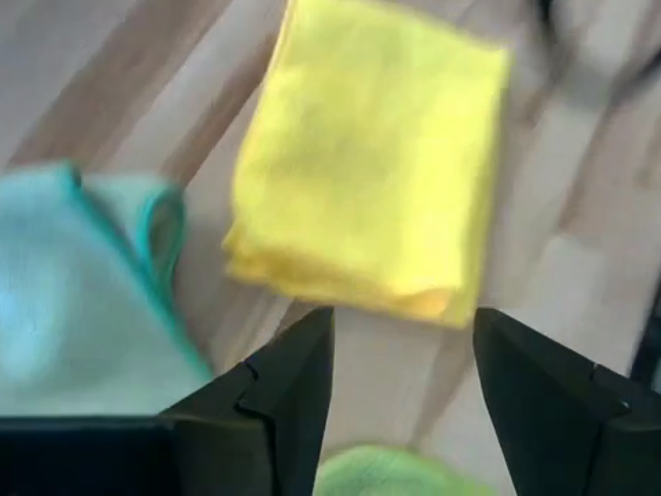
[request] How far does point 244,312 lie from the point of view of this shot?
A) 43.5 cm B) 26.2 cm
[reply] B) 26.2 cm
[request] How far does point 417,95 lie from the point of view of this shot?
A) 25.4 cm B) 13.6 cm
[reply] A) 25.4 cm
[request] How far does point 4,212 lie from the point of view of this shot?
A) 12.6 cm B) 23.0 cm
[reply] B) 23.0 cm
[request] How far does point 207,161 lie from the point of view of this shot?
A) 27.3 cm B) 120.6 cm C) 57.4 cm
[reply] A) 27.3 cm
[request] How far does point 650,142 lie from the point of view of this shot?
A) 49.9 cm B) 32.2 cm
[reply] B) 32.2 cm
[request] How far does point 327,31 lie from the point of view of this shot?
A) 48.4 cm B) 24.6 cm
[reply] B) 24.6 cm
